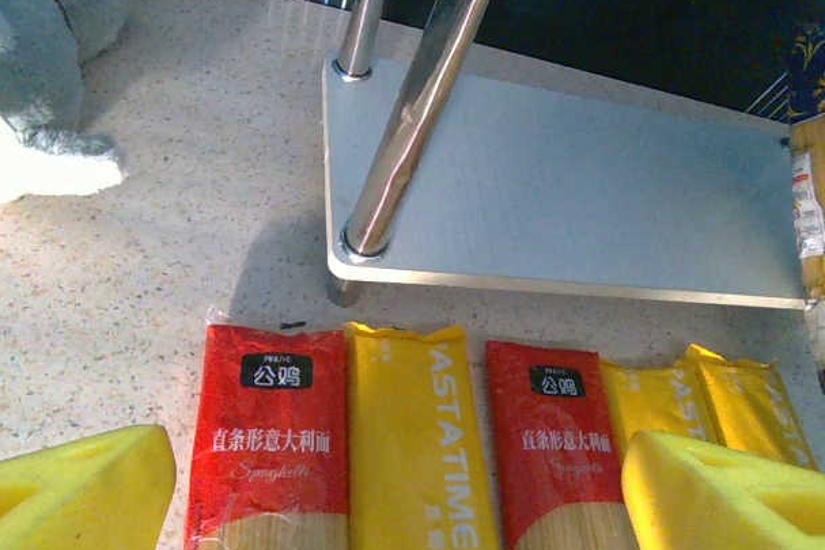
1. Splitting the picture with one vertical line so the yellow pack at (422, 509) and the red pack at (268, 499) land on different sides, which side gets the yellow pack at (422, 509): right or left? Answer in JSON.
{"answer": "right"}
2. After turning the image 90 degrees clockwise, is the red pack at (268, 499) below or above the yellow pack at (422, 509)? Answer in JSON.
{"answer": "above"}
